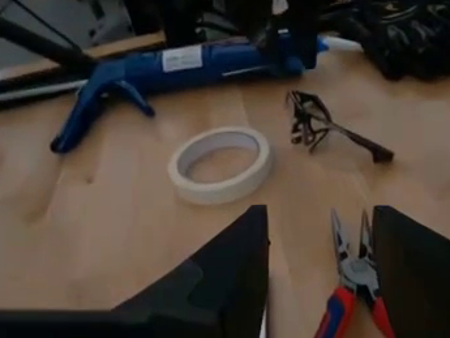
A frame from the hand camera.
gripper to the red-handled pliers at (x=346, y=291): go left or go right?
=> right
How much farther forward along the tool axis is the red-handled pliers at (x=346, y=291) than the fingertips (mm)?
=> 118
how much up/down does the arm need to go, in the end effector's frame, to face the red-handled pliers at (x=346, y=291) straight on
I need it in mm. Use signs: + is up.
=> -119
